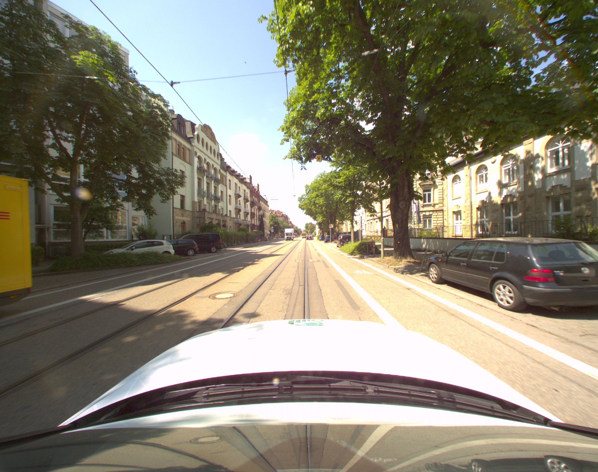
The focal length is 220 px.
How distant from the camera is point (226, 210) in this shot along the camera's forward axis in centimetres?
4857

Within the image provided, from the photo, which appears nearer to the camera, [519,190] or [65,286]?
[65,286]

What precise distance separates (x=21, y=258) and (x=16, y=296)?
0.75 m

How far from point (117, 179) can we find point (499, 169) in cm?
2660

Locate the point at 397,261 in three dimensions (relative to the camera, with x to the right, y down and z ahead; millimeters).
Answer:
(4498, 1293, 10713)

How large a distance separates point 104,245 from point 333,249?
20.0 meters

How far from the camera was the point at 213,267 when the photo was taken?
11458 mm

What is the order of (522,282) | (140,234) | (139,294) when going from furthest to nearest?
(140,234)
(139,294)
(522,282)

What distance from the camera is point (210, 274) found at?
924 centimetres

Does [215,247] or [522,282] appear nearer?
[522,282]

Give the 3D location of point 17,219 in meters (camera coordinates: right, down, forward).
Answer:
(-5.83, -0.31, 4.57)

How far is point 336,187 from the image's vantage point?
2444 cm

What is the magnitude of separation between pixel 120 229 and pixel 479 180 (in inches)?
1222

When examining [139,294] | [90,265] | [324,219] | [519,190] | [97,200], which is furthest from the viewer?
[324,219]

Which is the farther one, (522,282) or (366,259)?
(366,259)

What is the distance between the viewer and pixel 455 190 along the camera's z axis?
2236cm

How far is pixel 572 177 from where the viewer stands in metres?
12.5

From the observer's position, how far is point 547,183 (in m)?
13.8

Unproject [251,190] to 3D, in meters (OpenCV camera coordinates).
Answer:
(-16.51, -13.89, 71.88)

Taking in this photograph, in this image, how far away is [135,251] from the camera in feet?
48.4

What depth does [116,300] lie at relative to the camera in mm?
5617

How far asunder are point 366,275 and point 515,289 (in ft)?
15.0

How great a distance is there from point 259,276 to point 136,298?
3.78m
